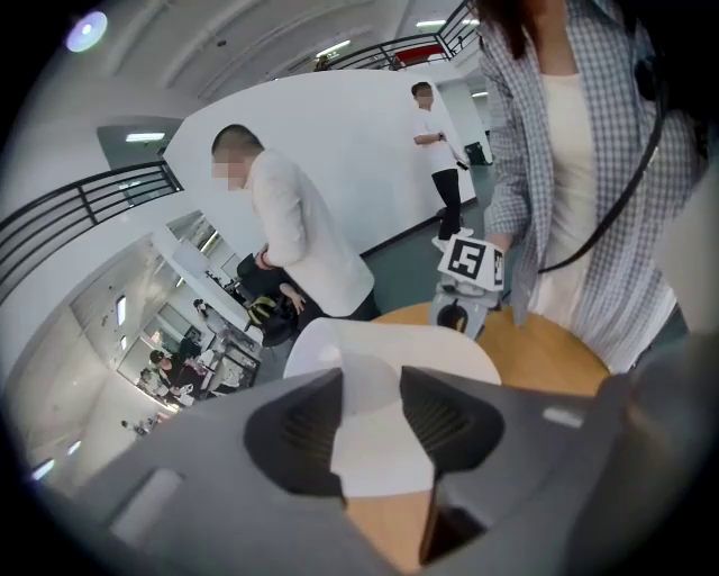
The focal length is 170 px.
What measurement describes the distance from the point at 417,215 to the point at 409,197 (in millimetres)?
284

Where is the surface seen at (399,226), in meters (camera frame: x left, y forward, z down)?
(-0.492, 2.315, -0.856)

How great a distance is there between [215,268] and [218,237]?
987 mm

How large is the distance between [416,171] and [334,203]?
1152 millimetres

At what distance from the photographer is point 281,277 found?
139.2 cm

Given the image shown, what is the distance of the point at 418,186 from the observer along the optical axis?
2004mm

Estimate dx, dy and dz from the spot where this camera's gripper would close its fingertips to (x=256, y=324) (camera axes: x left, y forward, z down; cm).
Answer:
(104.5, 132.6, 31.3)

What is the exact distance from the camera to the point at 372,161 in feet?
5.93

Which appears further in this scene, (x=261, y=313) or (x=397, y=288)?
(x=397, y=288)

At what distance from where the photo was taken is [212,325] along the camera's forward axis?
240.5 centimetres

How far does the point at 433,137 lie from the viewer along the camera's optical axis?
1592mm

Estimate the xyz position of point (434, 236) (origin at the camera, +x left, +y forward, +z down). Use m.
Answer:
(-0.903, 2.067, -0.648)

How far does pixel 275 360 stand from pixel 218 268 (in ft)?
13.39

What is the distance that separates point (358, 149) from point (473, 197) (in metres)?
1.76

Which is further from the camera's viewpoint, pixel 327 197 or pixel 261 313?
pixel 327 197

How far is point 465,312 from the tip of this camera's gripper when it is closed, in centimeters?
19.7

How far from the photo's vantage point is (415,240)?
2.22m

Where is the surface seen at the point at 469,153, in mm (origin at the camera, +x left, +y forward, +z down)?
(-2078, 2533, -2658)

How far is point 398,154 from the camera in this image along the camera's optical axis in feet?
5.82

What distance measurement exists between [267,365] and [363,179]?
2.68 metres

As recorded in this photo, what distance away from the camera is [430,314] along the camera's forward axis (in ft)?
0.93

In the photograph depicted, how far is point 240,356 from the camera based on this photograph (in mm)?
1860

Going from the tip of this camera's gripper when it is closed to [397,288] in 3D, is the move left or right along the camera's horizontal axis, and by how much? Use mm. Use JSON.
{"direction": "right", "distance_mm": 335}

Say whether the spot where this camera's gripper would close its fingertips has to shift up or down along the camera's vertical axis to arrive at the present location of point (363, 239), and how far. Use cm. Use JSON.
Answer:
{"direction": "up", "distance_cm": 73.7}

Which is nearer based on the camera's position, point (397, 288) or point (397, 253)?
point (397, 288)
